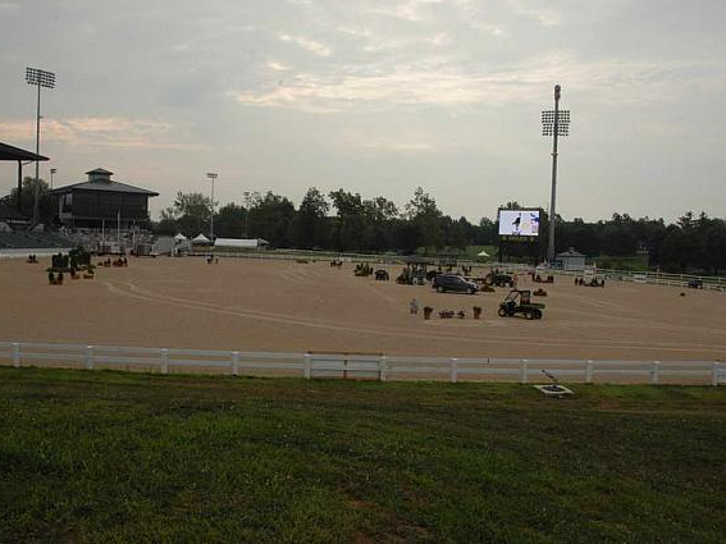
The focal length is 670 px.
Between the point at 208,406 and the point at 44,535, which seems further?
the point at 208,406

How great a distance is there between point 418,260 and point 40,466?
225 ft

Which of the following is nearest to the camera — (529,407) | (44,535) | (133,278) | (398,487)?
(44,535)

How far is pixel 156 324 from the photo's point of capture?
26.2 meters

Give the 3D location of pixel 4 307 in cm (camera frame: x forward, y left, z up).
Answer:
(2921, 1545, -155)

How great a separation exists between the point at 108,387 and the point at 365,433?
7.39 metres

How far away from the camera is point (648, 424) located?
12583 millimetres

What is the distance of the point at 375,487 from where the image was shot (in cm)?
738

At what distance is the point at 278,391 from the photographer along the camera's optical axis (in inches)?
595

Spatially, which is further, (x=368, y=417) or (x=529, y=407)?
(x=529, y=407)

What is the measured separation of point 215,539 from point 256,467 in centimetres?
154

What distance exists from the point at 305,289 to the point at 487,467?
38.1 m

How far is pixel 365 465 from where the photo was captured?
26.4 ft

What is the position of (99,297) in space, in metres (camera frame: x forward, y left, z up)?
(35.35, 13.79, -1.34)

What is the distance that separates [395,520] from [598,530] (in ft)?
7.45

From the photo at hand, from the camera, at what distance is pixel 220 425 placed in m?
8.83

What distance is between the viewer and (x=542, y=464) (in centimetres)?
914

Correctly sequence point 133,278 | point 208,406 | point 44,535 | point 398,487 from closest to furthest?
1. point 44,535
2. point 398,487
3. point 208,406
4. point 133,278

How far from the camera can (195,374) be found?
1705 centimetres

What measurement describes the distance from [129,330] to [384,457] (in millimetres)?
18015

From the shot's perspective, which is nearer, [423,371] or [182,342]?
[423,371]

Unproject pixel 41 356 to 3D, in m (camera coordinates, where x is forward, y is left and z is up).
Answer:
(17.03, 8.08, -2.13)

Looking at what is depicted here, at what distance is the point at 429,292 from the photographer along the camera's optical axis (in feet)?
158
